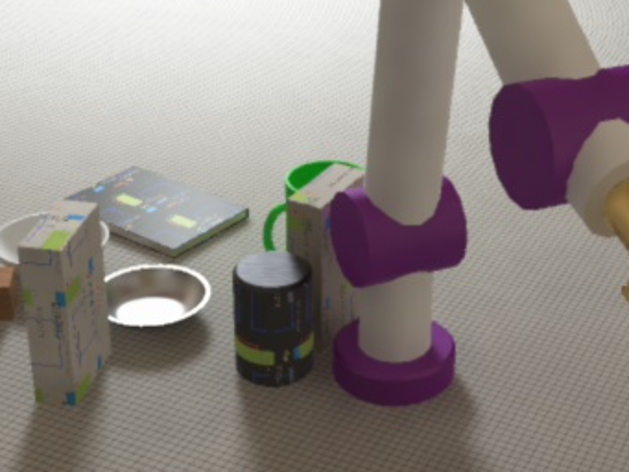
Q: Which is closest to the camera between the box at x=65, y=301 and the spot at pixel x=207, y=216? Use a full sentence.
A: From the camera's viewpoint, the closer of the box at x=65, y=301 and the spot at pixel x=207, y=216 is the box at x=65, y=301.
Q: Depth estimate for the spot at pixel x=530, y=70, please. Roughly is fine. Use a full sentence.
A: Measured from the camera, the spot at pixel x=530, y=70 is 0.9 m away.
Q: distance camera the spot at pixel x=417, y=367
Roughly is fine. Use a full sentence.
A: The camera depth at the spot at pixel x=417, y=367 is 1.2 m.
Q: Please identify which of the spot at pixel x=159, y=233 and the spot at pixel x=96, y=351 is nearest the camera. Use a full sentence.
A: Looking at the spot at pixel x=159, y=233 and the spot at pixel x=96, y=351, what sits nearer the lens is the spot at pixel x=96, y=351.
